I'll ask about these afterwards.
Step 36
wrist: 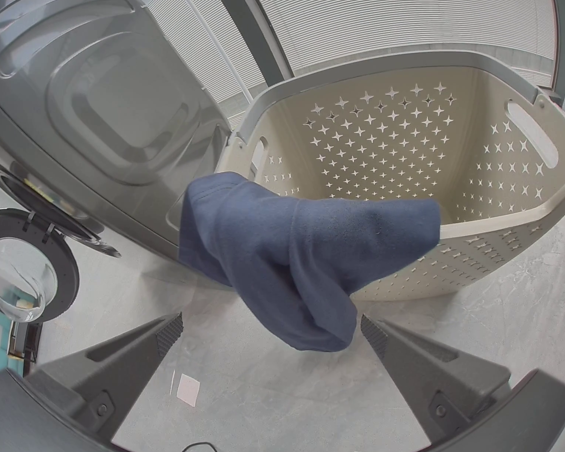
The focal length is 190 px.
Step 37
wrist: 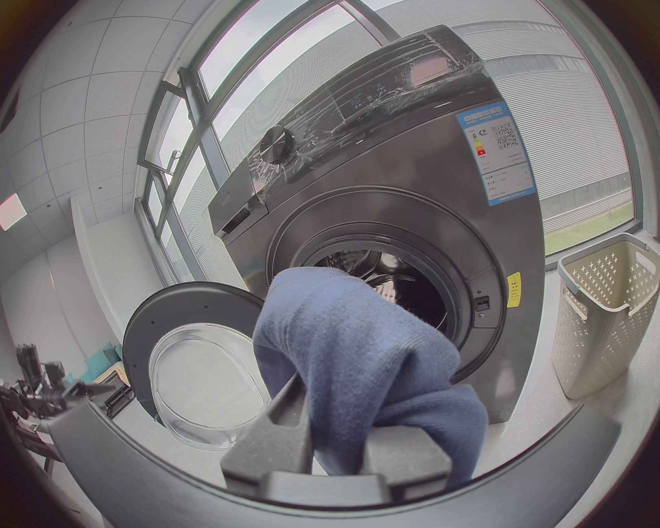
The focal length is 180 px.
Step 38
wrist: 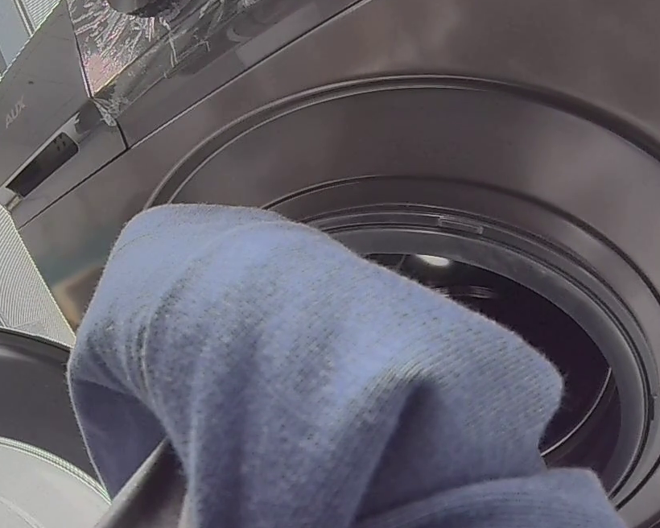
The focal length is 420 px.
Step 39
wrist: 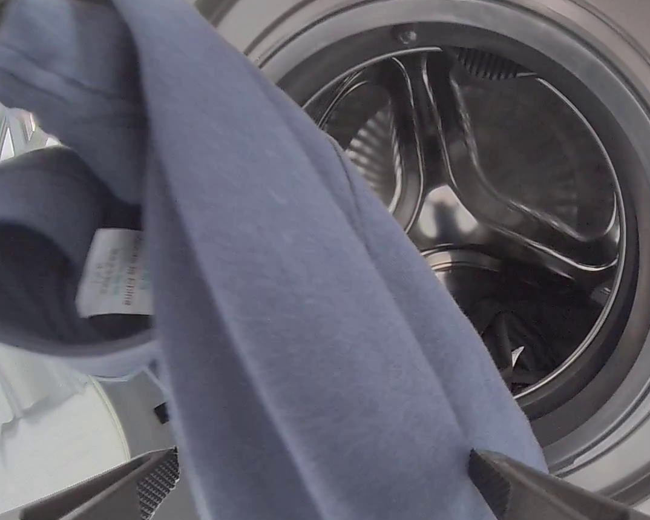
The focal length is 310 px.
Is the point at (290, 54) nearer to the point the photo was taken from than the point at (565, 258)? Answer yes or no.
yes
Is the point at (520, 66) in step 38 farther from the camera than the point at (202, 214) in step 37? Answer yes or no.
no
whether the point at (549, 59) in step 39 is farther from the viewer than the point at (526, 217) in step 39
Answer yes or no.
no
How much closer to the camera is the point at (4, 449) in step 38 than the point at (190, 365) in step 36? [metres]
0.175 metres
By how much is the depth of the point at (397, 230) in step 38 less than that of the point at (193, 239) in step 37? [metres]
1.802 metres
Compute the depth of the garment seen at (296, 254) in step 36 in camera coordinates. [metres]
0.111 metres
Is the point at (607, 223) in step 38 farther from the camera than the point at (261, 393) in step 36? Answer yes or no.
no
